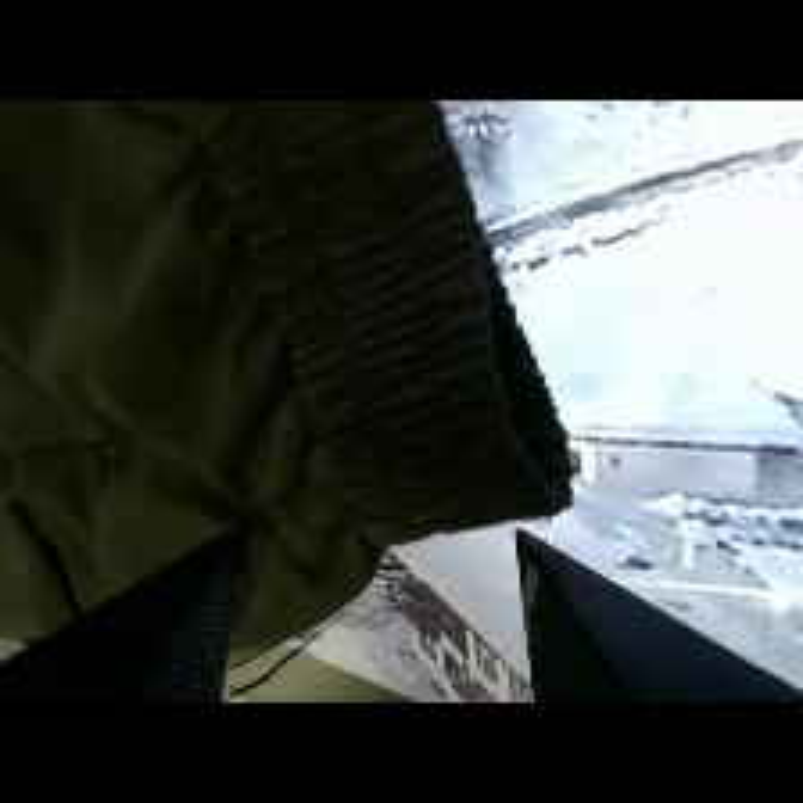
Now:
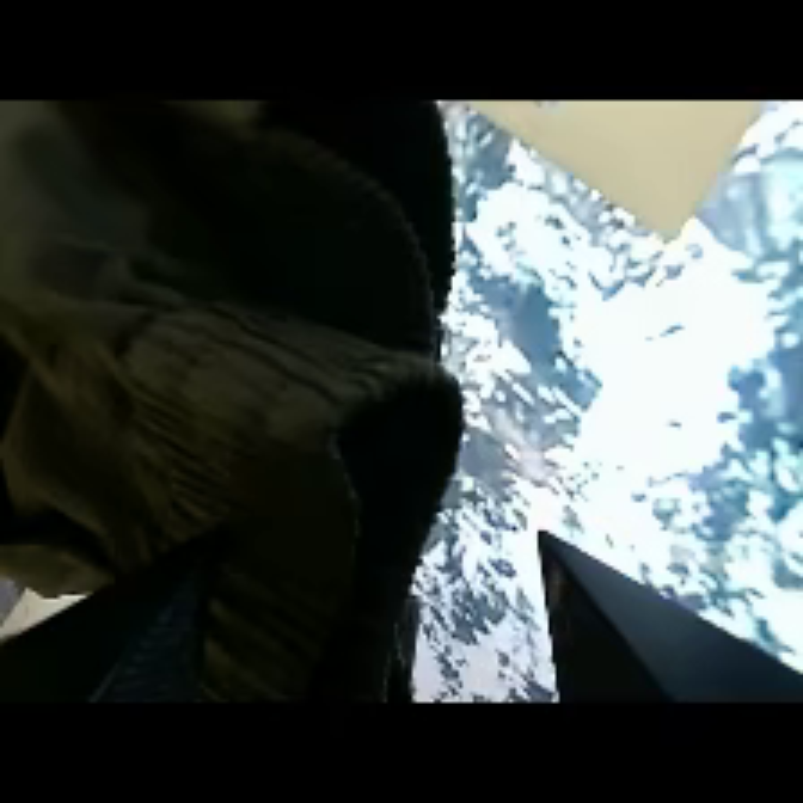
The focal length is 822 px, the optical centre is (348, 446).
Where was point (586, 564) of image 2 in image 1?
on the gripper
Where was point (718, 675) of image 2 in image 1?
on the gripper
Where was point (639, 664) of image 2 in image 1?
on the gripper
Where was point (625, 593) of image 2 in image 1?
on the gripper
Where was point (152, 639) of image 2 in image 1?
on the gripper
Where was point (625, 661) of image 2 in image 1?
on the gripper
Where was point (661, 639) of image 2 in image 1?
on the gripper
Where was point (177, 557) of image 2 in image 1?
on the gripper
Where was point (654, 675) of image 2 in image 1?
on the gripper
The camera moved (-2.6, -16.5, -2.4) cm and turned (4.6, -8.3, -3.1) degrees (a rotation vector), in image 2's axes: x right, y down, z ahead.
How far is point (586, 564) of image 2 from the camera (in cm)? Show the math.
In image 1: it moves with the camera, so can't triangulate
Estimated depth ≈ 14.9 cm
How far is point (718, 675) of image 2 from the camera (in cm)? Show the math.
In image 1: it moves with the camera, so can't triangulate
Estimated depth ≈ 10.6 cm
